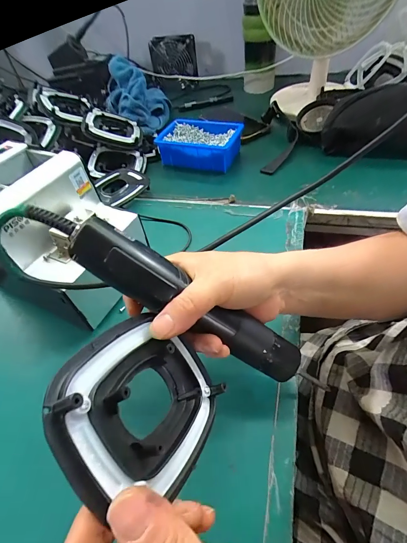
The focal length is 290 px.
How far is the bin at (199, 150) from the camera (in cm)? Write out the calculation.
Endpoints: (154, 140), (240, 148)
Real size ≈ 16.5 cm
Apparent size = √((240 − 154)² + (148 − 140)²) = 86 px
Distance = focal length × real size ÷ apparent size = 290 × 16.5 ÷ 86 = 55.6 cm
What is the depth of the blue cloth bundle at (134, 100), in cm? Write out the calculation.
Endpoints: (108, 69), (170, 109)
Real size ≈ 16.6 cm
Apparent size = √((170 − 108)² + (109 − 69)²) = 74 px
Distance = focal length × real size ÷ apparent size = 290 × 16.6 ÷ 74 = 65.1 cm
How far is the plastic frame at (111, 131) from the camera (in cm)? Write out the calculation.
Endpoints: (82, 120), (142, 140)
Real size ≈ 12.3 cm
Apparent size = √((142 − 82)² + (140 − 120)²) = 63 px
Distance = focal length × real size ÷ apparent size = 290 × 12.3 ÷ 63 = 56.6 cm
